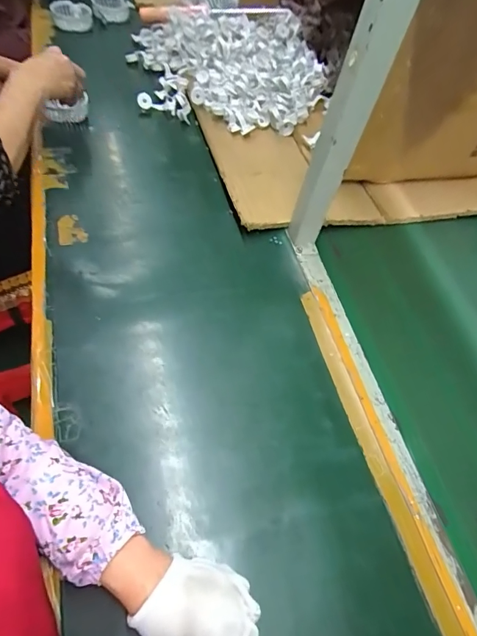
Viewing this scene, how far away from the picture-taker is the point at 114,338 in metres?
0.527

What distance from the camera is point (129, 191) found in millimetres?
703

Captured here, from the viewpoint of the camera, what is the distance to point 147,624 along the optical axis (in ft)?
0.996

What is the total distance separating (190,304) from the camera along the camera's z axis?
0.574 m

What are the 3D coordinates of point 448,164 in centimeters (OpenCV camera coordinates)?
(39.7, -28.5, 79.9)

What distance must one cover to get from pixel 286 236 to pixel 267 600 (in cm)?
53.2

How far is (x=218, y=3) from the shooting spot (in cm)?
103.2

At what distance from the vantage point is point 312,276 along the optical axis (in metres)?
0.651

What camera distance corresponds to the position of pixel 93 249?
0.608 meters

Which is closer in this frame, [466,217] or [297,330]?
[297,330]

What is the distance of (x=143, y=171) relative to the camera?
74.1 cm

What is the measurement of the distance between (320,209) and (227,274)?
17.6cm

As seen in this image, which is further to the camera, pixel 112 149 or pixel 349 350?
pixel 112 149

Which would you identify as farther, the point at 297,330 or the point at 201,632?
the point at 297,330

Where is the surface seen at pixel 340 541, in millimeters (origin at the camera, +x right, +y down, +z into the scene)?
(112, 248, 415)

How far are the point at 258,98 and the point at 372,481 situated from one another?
747mm

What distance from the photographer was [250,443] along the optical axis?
0.462 metres

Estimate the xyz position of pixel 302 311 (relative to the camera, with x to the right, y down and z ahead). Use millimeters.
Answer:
(96, -6, 600)

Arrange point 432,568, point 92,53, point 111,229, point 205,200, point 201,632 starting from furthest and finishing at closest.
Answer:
1. point 92,53
2. point 205,200
3. point 111,229
4. point 432,568
5. point 201,632

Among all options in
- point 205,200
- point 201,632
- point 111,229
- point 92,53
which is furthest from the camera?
point 92,53

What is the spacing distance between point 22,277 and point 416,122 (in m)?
0.789

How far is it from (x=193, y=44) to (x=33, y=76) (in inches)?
16.73

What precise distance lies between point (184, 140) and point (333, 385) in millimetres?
587
